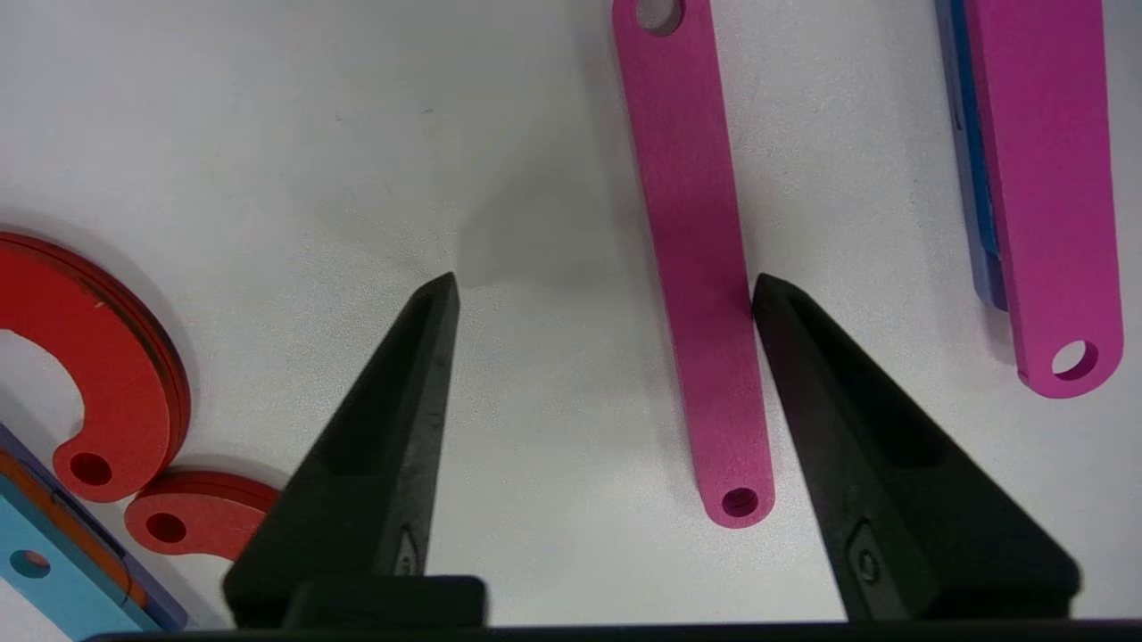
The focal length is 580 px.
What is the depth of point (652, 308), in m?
0.133
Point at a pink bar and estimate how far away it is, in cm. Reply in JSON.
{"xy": [672, 81], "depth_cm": 10.9}
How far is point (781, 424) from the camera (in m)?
0.144
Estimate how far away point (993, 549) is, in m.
0.065
